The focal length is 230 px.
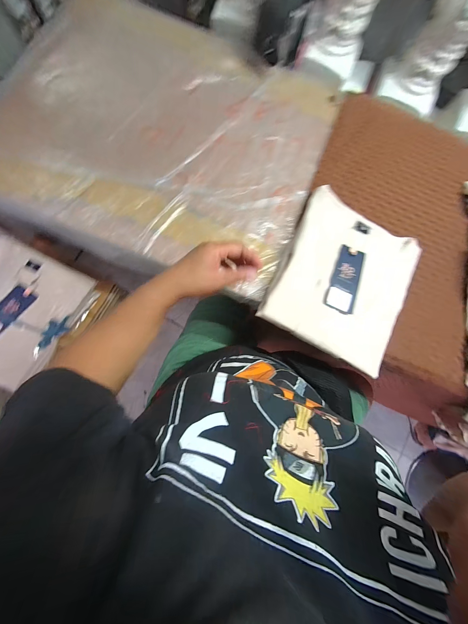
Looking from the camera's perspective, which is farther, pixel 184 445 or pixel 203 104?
pixel 203 104

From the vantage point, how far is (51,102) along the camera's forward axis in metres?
0.429

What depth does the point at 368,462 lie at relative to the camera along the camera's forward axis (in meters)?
0.203

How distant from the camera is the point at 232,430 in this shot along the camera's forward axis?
0.634 feet

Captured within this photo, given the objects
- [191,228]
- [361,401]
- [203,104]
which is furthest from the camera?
[361,401]

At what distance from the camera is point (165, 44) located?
1.481 feet

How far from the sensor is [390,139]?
0.464 meters

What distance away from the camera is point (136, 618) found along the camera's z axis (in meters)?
0.094

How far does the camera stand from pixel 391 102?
0.488 m

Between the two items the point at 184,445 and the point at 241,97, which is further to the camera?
the point at 241,97

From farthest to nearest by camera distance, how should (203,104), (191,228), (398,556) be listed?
1. (203,104)
2. (191,228)
3. (398,556)

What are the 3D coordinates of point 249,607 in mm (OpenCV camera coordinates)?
(7, 143, 110)

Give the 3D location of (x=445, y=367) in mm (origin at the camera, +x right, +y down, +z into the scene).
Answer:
(371, 97, 401)

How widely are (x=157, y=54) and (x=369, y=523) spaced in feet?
2.482

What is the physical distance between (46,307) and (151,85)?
1.607 ft

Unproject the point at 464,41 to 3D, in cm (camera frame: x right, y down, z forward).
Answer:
(42.7, -50.0, 42.4)

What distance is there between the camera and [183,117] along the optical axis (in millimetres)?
437

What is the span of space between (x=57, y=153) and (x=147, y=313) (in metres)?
0.379

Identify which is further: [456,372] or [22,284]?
[22,284]

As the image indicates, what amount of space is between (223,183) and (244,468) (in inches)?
17.23

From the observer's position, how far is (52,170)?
40.4 centimetres

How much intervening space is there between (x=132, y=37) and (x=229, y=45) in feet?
0.633

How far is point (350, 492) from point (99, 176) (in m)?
0.567
